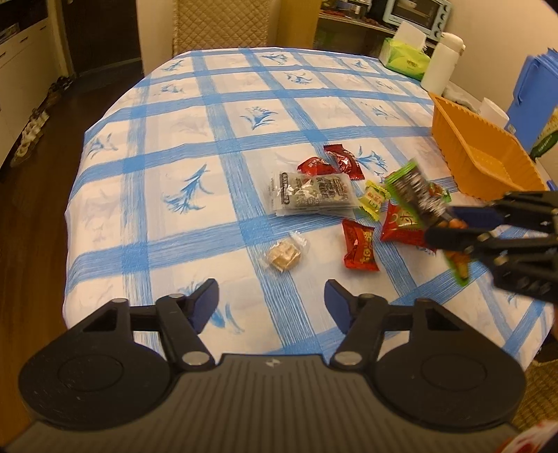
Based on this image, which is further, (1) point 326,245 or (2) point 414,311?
(1) point 326,245

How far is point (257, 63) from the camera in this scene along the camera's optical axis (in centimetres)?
46.3

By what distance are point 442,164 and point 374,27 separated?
3.246 feet

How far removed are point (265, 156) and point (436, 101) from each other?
31.1cm

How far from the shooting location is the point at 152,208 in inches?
9.25

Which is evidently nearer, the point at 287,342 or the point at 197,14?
the point at 287,342

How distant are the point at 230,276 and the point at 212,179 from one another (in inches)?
4.32

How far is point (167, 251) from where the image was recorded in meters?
0.211

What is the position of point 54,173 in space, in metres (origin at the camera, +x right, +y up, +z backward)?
(-1.358, 0.297, -1.173)

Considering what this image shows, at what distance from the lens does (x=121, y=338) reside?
0.202 feet

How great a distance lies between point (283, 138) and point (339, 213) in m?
0.127

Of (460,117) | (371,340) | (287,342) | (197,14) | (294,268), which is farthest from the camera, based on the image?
(197,14)

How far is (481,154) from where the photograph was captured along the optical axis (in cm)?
39.5

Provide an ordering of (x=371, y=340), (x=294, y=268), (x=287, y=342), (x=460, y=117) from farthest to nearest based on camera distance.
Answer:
(x=460, y=117), (x=294, y=268), (x=287, y=342), (x=371, y=340)

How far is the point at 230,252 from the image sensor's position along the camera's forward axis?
218 mm

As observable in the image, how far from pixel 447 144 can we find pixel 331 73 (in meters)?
0.285

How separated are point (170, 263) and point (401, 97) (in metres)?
0.547

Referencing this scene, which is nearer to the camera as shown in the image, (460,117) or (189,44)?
(460,117)

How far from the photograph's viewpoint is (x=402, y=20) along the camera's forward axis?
922 mm

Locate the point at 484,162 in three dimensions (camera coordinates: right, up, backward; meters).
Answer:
(0.425, 0.117, -0.381)

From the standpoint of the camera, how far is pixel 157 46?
1022mm

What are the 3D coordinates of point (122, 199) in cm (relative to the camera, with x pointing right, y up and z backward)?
(-15.5, 2.2, -23.7)

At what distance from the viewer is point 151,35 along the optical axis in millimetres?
958
